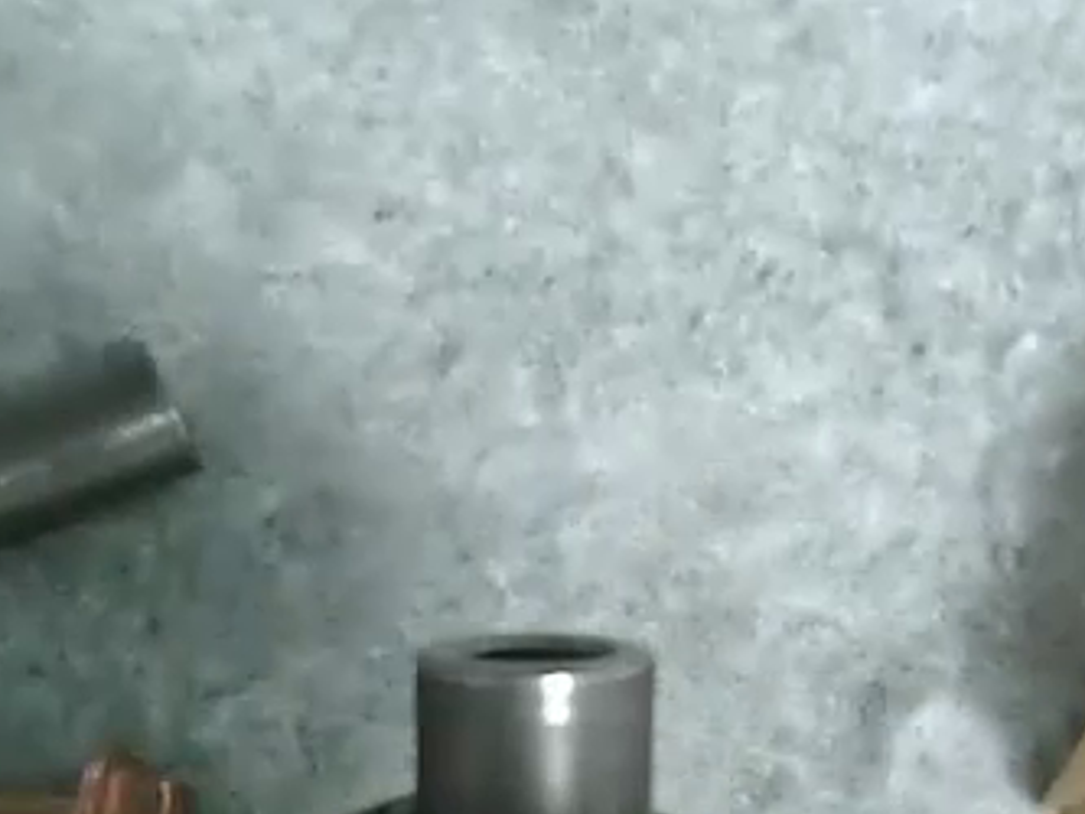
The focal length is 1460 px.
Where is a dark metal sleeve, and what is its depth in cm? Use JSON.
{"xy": [21, 463], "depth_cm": 17.5}
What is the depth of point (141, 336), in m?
0.196
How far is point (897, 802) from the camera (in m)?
0.190
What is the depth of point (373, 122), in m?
0.211
